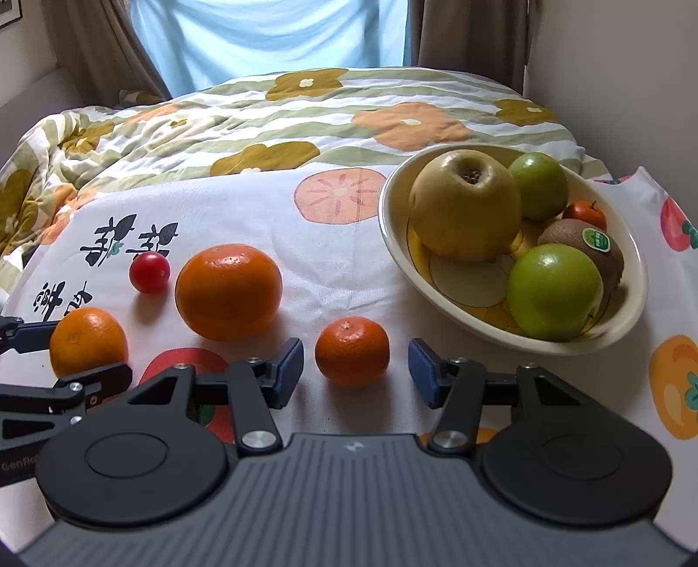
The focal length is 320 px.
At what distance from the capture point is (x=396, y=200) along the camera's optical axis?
0.213m

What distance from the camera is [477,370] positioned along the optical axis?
0.294ft

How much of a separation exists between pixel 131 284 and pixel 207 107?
96.0 centimetres

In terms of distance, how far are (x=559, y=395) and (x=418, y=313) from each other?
11.9cm

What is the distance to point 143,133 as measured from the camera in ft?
2.689

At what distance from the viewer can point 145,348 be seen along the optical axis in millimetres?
176

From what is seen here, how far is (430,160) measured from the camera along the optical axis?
0.243 metres

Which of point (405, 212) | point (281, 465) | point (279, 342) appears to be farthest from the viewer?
point (405, 212)

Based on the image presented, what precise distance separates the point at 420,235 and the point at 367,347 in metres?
0.087

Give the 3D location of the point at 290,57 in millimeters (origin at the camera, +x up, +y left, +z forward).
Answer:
(957, 286, 1241)

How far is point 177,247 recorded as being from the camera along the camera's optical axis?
236 mm

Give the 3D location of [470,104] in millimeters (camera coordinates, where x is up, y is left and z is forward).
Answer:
(479, -344, 826)

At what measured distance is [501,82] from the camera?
3.792 ft

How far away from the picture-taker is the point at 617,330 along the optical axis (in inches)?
5.11

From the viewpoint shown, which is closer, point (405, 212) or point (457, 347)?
point (457, 347)

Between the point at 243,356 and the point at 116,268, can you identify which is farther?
the point at 116,268

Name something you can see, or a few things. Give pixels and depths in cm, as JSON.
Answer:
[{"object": "yellow pear", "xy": [465, 202], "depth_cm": 16.8}, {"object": "flowered quilt", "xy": [262, 114], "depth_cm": 85.4}, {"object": "small tangerine", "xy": [352, 351], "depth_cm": 13.4}, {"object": "cream bowl", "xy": [617, 315], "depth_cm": 14.8}, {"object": "red cherry tomato", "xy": [149, 271], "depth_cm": 19.5}]

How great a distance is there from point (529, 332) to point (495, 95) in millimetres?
1043
